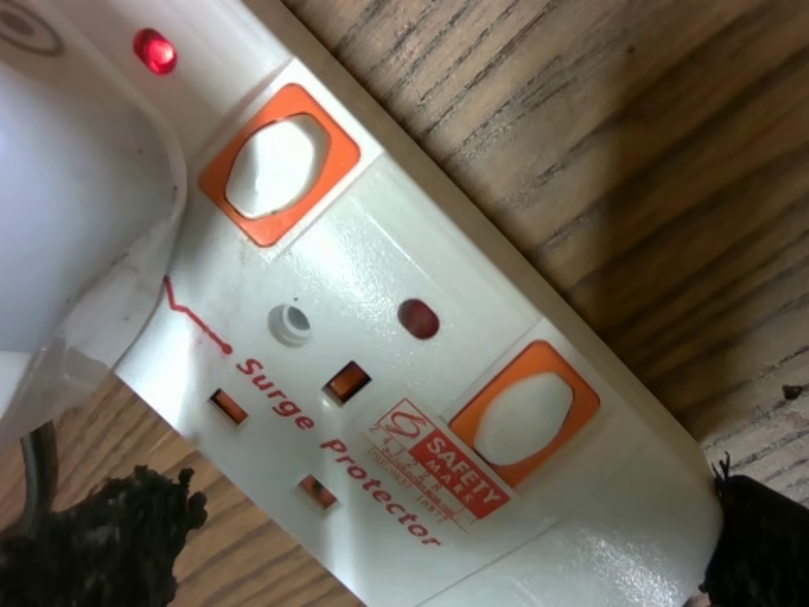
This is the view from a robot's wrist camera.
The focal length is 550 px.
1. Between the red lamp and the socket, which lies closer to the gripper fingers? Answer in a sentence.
The socket is nearest.
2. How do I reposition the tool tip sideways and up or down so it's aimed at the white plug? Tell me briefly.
4.6cm left and 5.1cm up.
